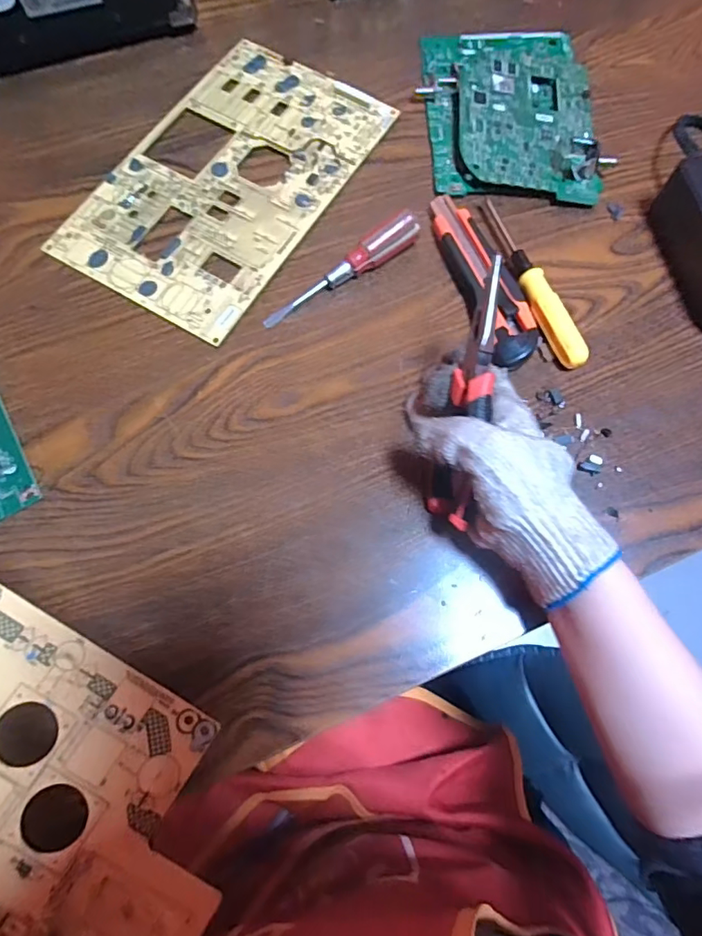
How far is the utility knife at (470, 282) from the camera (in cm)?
39.8
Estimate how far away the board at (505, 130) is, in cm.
44.9
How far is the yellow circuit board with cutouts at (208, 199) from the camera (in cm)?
42.5
